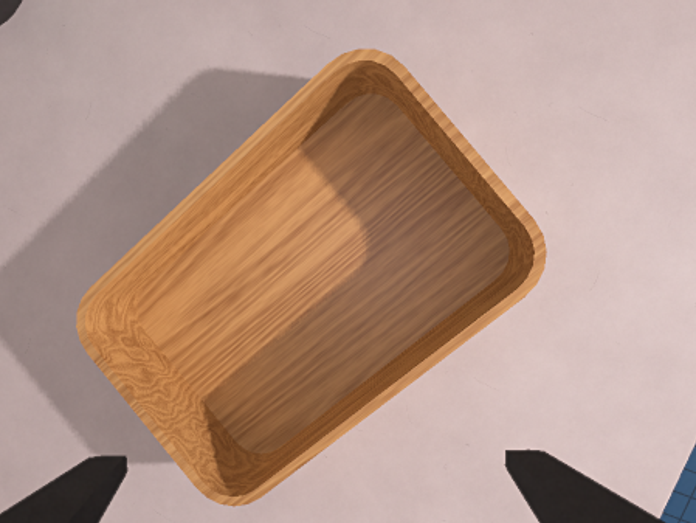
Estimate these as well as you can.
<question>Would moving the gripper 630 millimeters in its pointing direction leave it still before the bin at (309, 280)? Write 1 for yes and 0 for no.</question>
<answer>0</answer>
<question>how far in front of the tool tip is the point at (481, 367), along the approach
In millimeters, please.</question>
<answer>253 millimeters</answer>
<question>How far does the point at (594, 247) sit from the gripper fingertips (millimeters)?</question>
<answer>311 millimeters</answer>
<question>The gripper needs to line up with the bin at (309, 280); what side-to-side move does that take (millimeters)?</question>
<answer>2 millimeters left</answer>
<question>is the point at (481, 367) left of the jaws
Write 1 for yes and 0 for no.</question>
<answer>0</answer>
